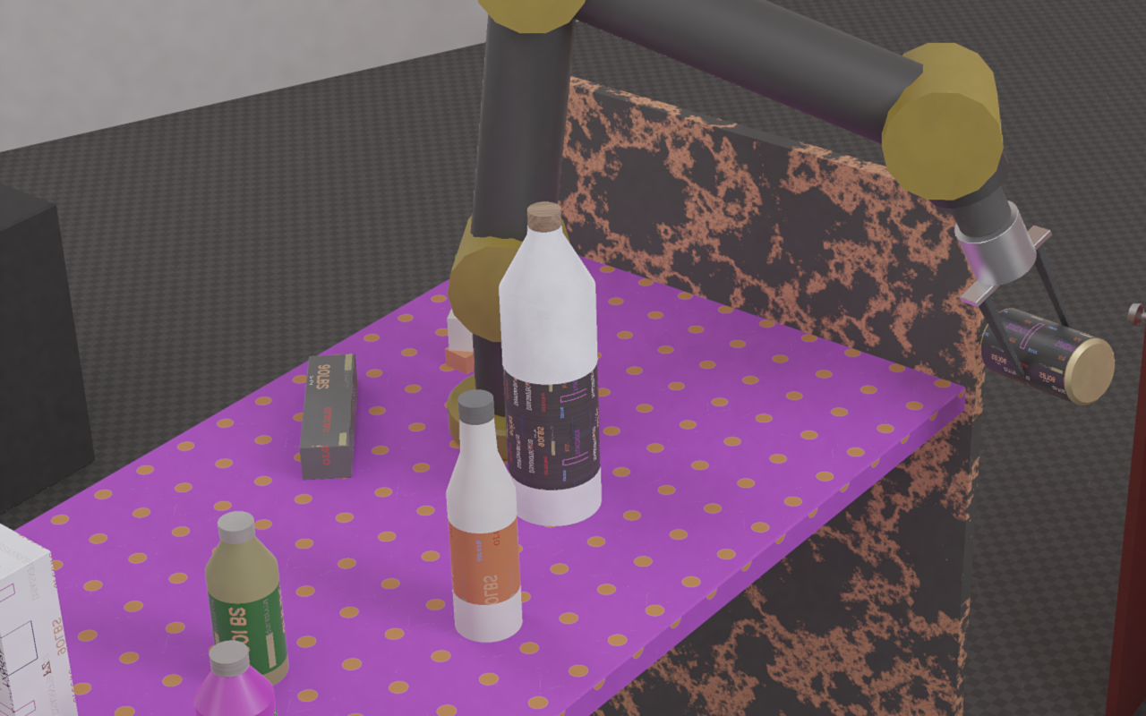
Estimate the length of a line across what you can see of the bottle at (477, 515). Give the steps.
Physical size ≈ 6.0 cm
Endpoints: (447, 518), (517, 513)
Size in the image = sqrt((517 - 447)^2 + (518 - 513)^2) = 70 px
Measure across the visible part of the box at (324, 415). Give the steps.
Physical size ≈ 5.3 cm
Endpoints: (303, 414), (355, 418)
Size in the image = sqrt((355 - 303)^2 + (418 - 414)^2) = 52 px
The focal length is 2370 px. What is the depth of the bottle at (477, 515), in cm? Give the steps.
Distance from the camera = focal length * physical size / size in the image = 2370 * 6.0 / 70 = 203.1 cm
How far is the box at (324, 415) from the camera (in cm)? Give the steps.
Distance from the camera = focal length * physical size / size in the image = 2370 * 5.3 / 52 = 241.6 cm
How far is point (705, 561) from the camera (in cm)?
218.2
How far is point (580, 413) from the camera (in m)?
2.189
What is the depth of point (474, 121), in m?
4.785
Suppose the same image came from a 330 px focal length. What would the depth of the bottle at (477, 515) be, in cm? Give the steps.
Distance from the camera = focal length * physical size / size in the image = 330 * 6.0 / 70 = 28.3 cm
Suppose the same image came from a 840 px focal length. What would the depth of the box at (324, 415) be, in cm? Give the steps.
Distance from the camera = focal length * physical size / size in the image = 840 * 5.3 / 52 = 85.6 cm
